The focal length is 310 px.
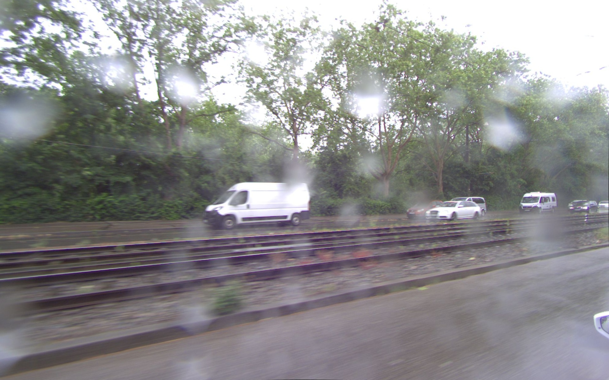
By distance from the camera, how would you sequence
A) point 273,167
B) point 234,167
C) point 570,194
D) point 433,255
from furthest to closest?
1. point 570,194
2. point 273,167
3. point 234,167
4. point 433,255

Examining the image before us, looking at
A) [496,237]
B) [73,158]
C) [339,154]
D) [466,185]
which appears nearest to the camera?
[496,237]

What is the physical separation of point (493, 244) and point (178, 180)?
2196 cm

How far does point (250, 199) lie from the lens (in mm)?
16732

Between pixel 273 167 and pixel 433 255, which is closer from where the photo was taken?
pixel 433 255

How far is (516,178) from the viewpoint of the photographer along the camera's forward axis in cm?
4481

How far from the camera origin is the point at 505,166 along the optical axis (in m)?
46.8

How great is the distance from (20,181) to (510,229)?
24.1 m

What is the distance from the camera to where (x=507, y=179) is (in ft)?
140

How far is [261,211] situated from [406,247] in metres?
9.89

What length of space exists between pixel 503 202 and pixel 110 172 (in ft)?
157

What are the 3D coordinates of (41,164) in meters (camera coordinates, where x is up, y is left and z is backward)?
(1.40, 14.10, -16.60)

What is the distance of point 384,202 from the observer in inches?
1201

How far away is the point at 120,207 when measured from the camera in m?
18.5

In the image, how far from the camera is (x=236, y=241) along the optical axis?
9.85 metres

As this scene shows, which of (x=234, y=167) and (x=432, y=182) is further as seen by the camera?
(x=432, y=182)

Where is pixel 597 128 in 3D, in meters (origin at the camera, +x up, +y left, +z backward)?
(9.37, -44.51, -47.80)

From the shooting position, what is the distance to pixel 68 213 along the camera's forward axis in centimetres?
1729

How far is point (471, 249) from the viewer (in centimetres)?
846

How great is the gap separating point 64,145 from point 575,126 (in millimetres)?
55698

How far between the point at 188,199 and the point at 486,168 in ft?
119

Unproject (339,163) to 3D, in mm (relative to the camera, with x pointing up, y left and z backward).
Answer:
(2725, -3208, -30861)

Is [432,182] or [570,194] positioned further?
[570,194]
